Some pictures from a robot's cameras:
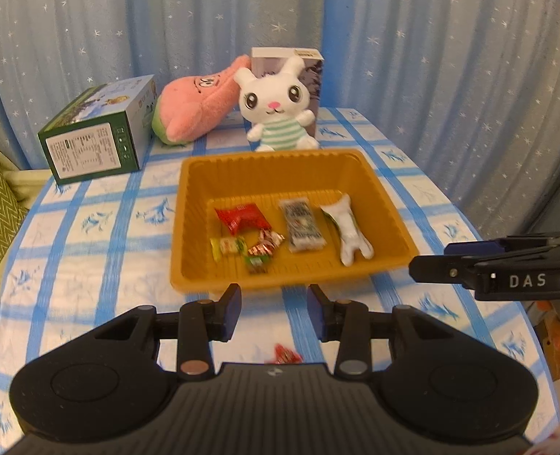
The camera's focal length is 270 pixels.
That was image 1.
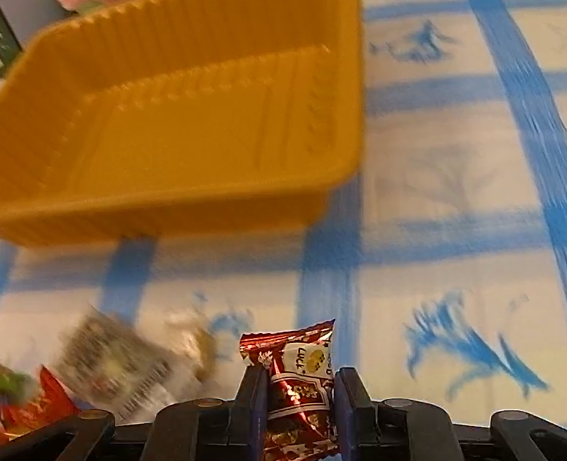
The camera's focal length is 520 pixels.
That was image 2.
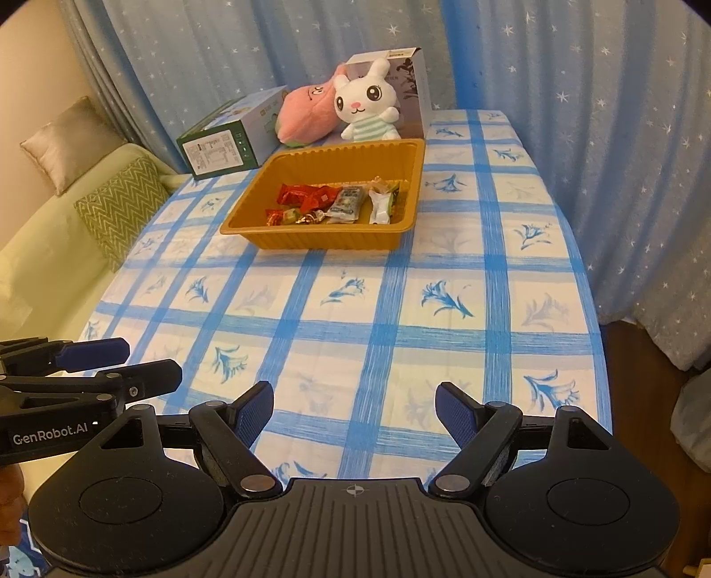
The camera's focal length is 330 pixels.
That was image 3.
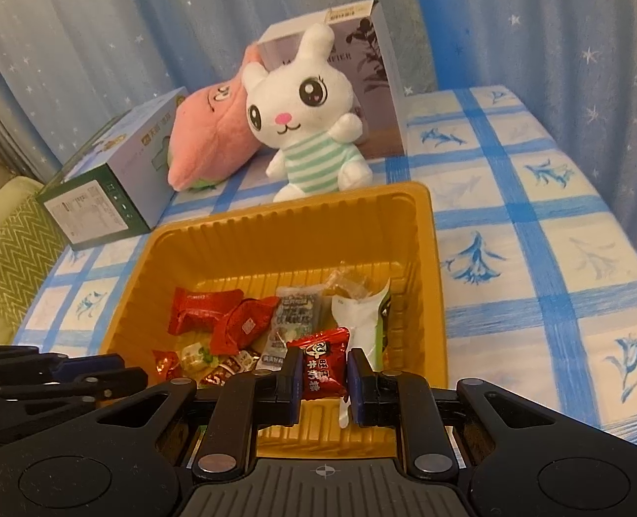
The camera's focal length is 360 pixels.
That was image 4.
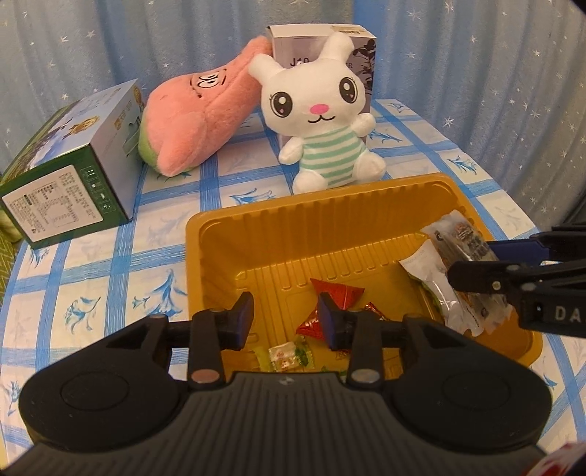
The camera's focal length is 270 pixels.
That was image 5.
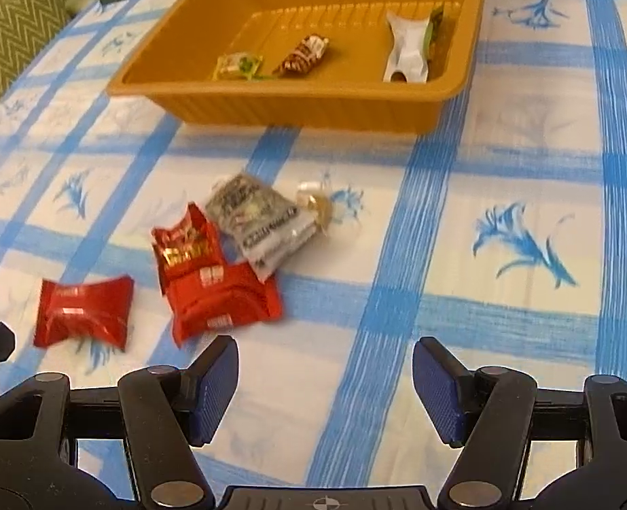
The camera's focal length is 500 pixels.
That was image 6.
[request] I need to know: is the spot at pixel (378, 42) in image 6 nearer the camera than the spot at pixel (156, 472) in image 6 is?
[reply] no
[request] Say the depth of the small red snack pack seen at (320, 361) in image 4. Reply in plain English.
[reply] Close to 13.1cm.
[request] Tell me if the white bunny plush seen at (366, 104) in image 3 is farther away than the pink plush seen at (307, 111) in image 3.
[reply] no
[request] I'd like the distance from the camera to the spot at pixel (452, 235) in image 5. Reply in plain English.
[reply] About 15.3cm from the camera.
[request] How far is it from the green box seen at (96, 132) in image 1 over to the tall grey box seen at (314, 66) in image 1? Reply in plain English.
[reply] roughly 41.6cm
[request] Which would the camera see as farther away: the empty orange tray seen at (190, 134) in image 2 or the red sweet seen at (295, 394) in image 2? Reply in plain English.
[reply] The more distant is the empty orange tray.
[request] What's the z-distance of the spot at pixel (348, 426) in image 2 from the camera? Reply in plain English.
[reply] Its depth is about 9.8cm.
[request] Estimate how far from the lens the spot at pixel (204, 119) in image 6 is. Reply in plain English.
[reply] The camera is 39.3cm from the spot at pixel (204, 119) in image 6.
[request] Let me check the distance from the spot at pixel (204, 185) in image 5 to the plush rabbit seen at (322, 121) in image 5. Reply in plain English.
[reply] About 18.5cm, straight-line.
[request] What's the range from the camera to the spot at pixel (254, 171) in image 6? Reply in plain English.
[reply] 35.4cm or so.
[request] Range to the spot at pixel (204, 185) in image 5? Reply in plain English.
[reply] Looks like 36.5cm.
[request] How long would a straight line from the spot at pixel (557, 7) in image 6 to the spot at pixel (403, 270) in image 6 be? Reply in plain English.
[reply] My estimate is 28.0cm.
